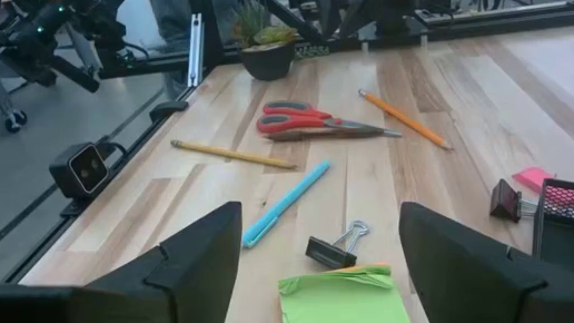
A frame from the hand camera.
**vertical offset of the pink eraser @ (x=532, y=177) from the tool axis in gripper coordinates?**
You'd move 0.074 m down.

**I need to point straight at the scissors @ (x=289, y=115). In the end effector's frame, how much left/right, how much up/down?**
Move 0.008 m left and 0.067 m down.

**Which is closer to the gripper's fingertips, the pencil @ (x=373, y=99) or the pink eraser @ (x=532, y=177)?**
Closer one's the pink eraser.

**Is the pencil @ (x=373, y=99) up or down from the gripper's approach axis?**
Shift down.

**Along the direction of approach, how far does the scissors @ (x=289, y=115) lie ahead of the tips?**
0.365 m from the fingertips.

